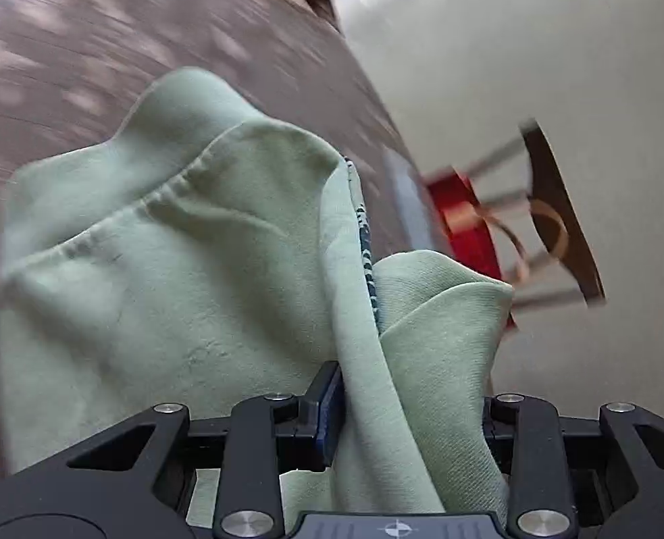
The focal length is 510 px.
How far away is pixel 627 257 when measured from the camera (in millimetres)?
1412

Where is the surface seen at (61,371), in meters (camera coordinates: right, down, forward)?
(-0.107, 0.040, 0.176)

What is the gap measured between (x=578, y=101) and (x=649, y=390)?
1011 mm

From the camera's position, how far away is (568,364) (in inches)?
59.77

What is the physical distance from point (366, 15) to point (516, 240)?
1.580 m

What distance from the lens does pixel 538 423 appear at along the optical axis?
0.293ft

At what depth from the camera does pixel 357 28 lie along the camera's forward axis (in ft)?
7.170

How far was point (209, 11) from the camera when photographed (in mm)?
427

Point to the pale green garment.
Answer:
(177,274)

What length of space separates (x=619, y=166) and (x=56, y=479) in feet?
5.657

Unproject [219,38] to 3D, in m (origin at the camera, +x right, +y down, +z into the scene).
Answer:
(-0.109, -0.209, 0.424)

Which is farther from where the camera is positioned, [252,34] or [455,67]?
[455,67]

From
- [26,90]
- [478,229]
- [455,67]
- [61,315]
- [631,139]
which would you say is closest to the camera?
[61,315]

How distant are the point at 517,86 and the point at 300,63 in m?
1.436

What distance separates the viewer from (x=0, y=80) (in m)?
0.243

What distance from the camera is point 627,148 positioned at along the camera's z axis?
1424 millimetres

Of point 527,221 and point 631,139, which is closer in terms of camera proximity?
point 527,221

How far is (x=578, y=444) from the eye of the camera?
86 millimetres
